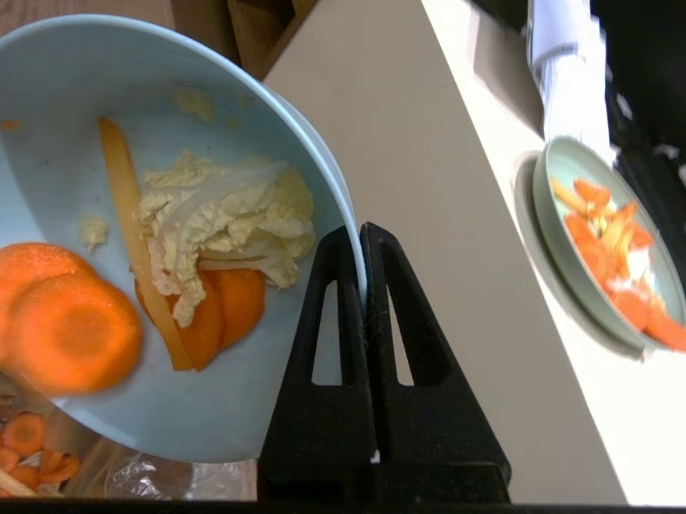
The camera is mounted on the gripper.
Is the spot at pixel column 519, row 361 further back in the scene than the spot at pixel column 617, row 151? Answer: No.
How far away from the viewer does the spot at pixel column 197, row 70 sit? Answer: Around 12.2cm.
Report the depth value at the spot at pixel column 554, row 175. Answer: Around 42.9cm.
How far do you reckon the spot at pixel column 647, row 376 is from the spot at pixel column 519, row 361? Answer: Around 12.3cm.
Give me the depth of the spot at pixel column 176, row 76. Answer: About 12.5cm from the camera.
Compute the norm of the vector from the spot at pixel column 36, row 88 to the spot at pixel column 197, row 70. Answer: About 4.1cm, straight-line.
How far is the spot at pixel column 36, row 88 from me, looking through this camera? Answer: Around 11.3cm.
